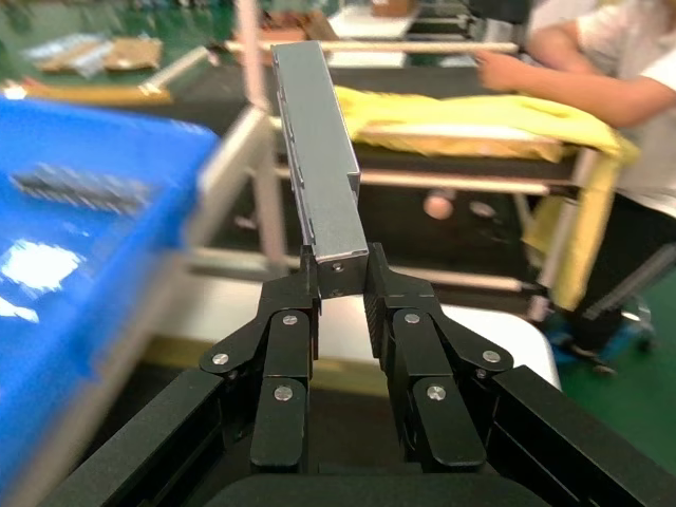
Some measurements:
<question>Give the depth of the point at (598, 106) relative to the camera.</question>
<answer>approximately 94.9 centimeters</answer>
<question>From this vantage point, how far off is the point at (100, 172)?</question>
<answer>approximately 39.4 centimeters</answer>
<question>Need the closer of the point at (435, 71) and the point at (154, 445) to the camera.</question>
<answer>the point at (154, 445)</answer>
<question>Next: depth of the point at (94, 277) minus depth of the point at (337, 125).</question>
<answer>approximately 4.1 centimeters</answer>
